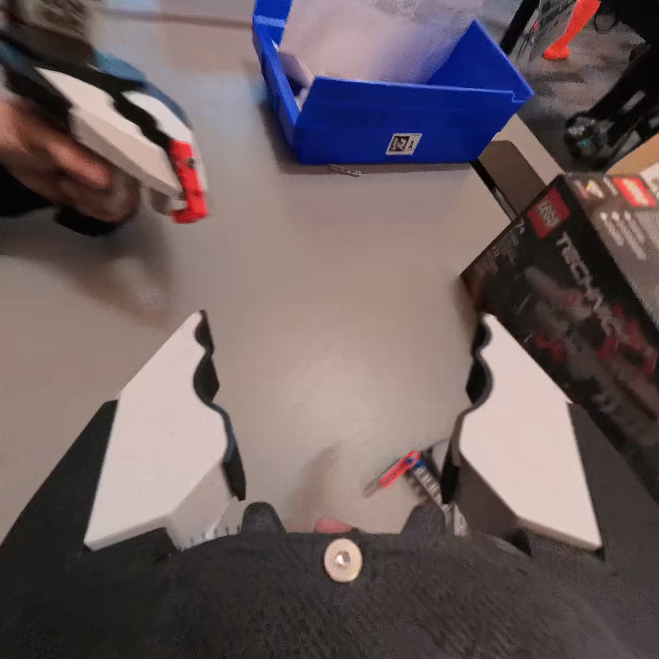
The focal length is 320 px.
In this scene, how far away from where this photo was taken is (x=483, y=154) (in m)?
0.489

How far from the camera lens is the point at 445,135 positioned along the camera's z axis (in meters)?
0.410

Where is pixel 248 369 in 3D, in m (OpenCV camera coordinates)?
(-0.068, 0.035, 0.277)

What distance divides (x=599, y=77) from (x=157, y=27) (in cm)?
369.9

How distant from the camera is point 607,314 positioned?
0.737 feet

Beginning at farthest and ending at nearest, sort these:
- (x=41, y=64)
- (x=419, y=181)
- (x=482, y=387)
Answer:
(x=419, y=181) → (x=41, y=64) → (x=482, y=387)

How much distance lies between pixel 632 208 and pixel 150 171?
34.2 cm

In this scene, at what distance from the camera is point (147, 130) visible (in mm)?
212

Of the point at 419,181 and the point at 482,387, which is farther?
the point at 419,181

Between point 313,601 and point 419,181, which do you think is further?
point 419,181

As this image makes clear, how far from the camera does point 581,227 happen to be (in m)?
0.237

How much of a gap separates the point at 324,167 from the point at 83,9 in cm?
23.9

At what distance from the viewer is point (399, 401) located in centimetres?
29.2

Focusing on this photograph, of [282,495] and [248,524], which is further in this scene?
[282,495]

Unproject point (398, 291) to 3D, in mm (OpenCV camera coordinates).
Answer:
(75, -40, 346)

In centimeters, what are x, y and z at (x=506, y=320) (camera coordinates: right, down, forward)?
(17.5, -0.8, 31.3)

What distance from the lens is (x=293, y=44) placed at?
0.404 m

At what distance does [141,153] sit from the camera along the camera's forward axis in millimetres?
177

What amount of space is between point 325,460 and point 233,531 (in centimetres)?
7.9

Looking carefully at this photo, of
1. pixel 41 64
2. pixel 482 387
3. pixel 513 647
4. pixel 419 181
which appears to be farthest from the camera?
pixel 419 181

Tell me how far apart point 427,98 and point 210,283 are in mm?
301

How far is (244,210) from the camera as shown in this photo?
350 mm

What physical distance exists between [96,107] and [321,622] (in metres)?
0.244
